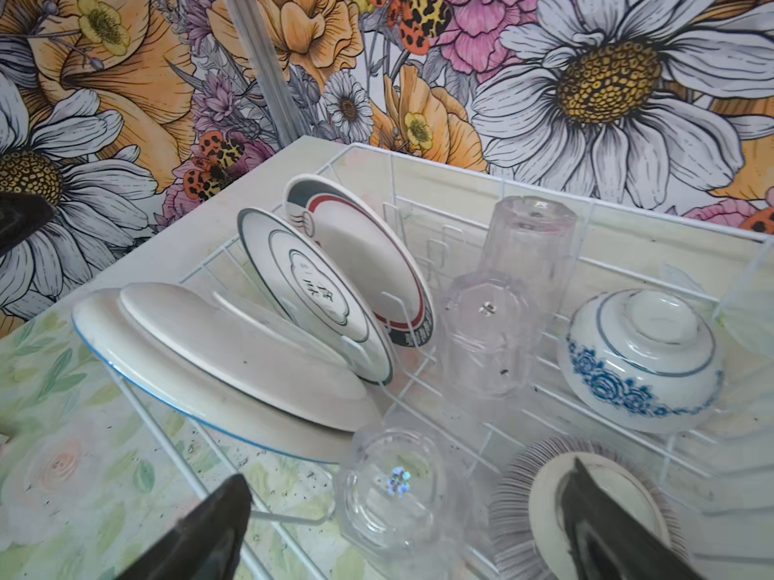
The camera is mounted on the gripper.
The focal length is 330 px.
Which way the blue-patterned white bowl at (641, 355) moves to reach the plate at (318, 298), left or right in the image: left.
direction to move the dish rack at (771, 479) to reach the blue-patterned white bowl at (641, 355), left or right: left
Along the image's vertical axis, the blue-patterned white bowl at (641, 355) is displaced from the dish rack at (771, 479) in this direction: up.
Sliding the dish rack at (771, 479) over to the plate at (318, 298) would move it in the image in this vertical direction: up.
